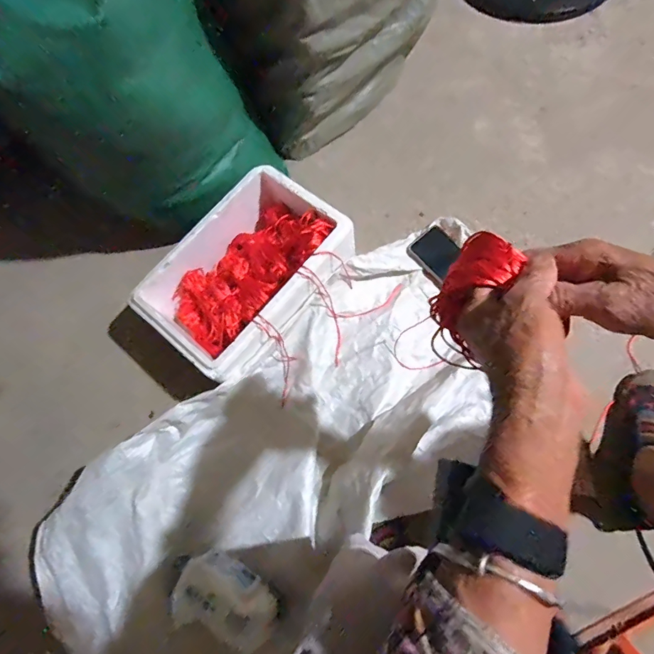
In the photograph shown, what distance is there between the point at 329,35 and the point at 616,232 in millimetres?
649

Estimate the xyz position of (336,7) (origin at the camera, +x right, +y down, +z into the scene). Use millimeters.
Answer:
(14, -461, 599)

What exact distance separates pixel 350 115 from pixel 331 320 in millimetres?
474

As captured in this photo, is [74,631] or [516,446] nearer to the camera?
[516,446]

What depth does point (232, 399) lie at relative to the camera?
2.394ft

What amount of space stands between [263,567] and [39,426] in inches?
27.41

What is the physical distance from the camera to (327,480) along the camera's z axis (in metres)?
0.704

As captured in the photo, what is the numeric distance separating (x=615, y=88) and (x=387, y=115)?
485 mm

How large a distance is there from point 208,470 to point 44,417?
1.831 feet

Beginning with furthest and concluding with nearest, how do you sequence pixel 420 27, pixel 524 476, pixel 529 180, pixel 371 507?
pixel 529 180, pixel 420 27, pixel 371 507, pixel 524 476

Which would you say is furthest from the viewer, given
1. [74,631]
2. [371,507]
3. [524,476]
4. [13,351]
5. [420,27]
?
[13,351]

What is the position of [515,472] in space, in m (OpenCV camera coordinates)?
(0.098, 0.075, 0.216)

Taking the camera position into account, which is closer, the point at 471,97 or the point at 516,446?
the point at 516,446

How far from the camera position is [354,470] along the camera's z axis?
0.651m

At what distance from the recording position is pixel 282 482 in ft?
2.341

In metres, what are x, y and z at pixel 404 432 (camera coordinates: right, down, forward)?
(0.123, 0.168, 0.663)

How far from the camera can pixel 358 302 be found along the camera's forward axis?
0.786m

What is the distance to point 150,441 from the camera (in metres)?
0.671

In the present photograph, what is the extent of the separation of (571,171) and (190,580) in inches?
41.13

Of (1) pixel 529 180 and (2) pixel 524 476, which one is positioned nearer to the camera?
(2) pixel 524 476

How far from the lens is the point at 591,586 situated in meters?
0.628

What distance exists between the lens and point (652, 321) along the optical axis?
0.260 metres

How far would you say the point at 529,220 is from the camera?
2.808ft
